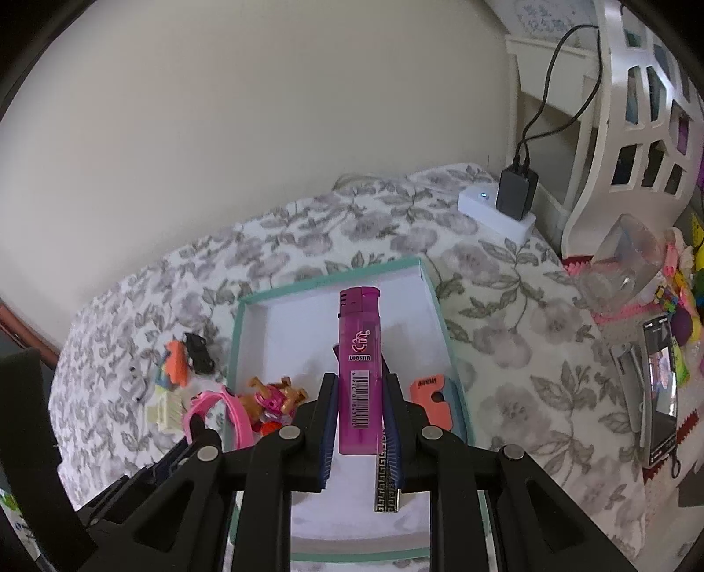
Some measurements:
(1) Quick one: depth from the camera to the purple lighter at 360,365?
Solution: Approx. 12.4 centimetres.
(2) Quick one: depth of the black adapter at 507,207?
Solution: Approx. 30.2 centimetres.
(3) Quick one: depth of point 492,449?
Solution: Approx. 20.2 centimetres.
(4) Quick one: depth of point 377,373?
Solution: Approx. 12.2 centimetres.
